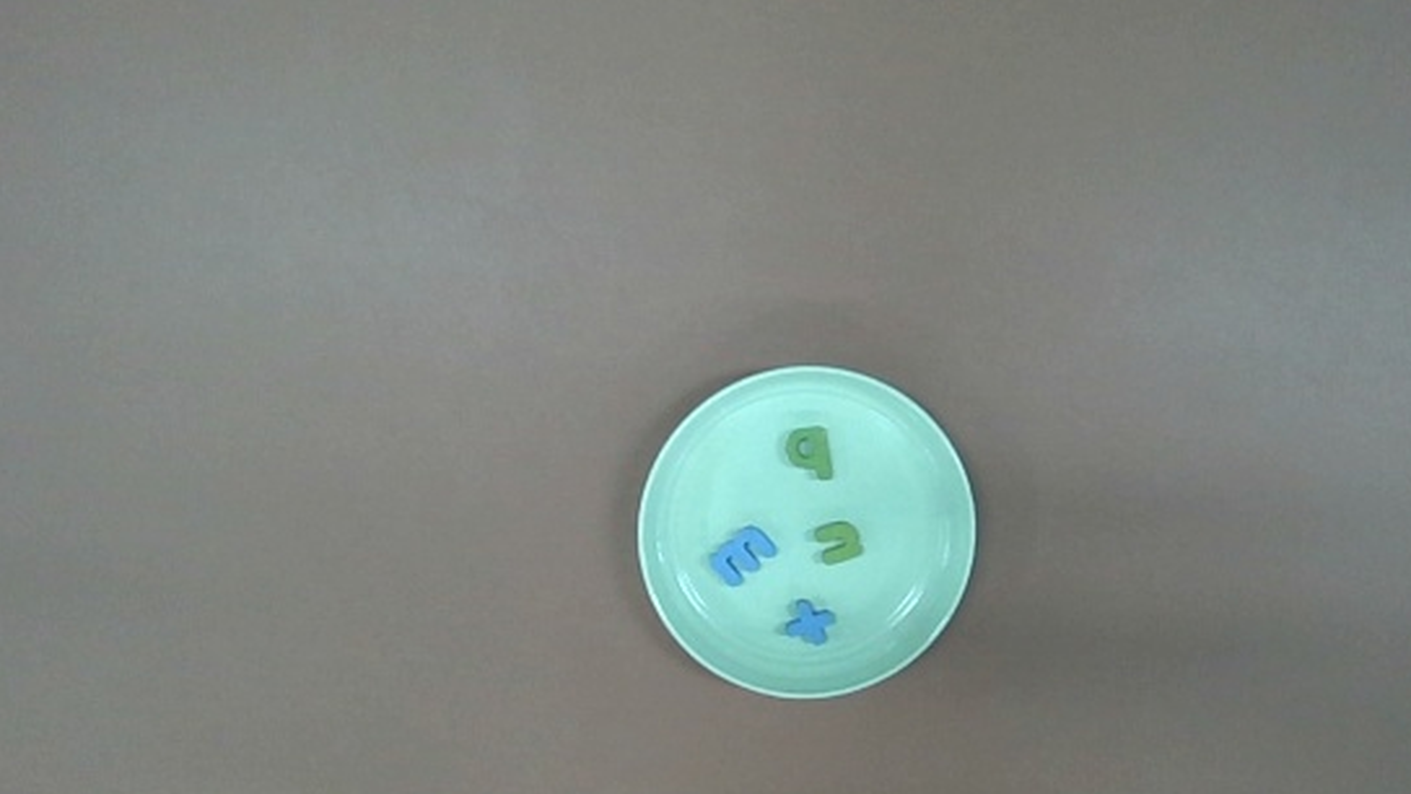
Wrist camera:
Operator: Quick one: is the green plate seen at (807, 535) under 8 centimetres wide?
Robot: No.
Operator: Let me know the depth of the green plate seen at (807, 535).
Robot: Approximately 61.7 centimetres.
